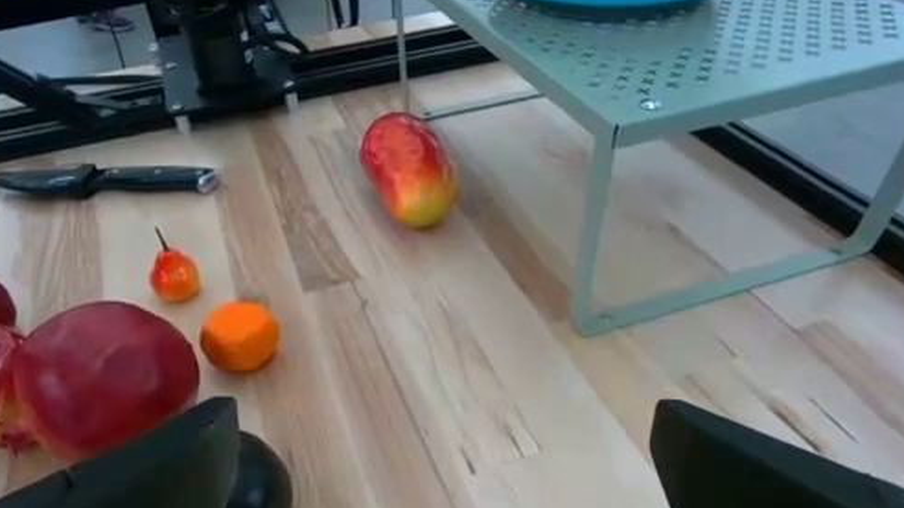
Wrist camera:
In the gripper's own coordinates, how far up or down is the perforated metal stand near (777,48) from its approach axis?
It's 0.080 m up in the gripper's frame.
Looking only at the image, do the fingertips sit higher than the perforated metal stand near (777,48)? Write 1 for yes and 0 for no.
0.
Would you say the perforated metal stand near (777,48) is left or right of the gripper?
The perforated metal stand near (777,48)? right.
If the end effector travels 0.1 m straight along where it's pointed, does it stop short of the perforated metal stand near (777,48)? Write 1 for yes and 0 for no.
1
